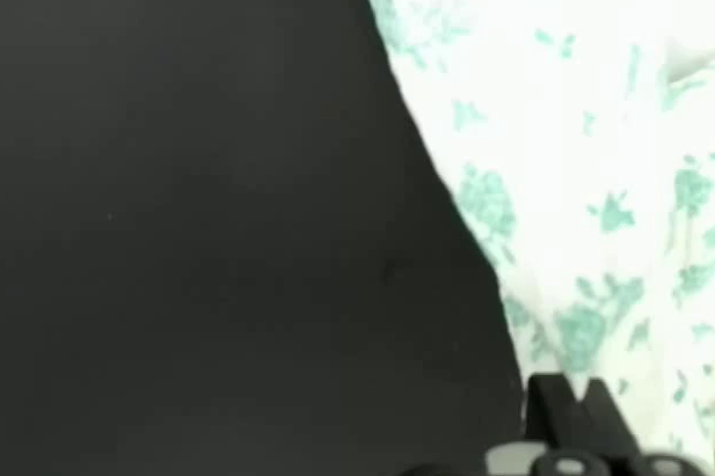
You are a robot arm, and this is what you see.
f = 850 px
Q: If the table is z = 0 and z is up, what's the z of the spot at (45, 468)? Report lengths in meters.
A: Approx. 0.000 metres
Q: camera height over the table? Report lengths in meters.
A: Approx. 0.237 metres
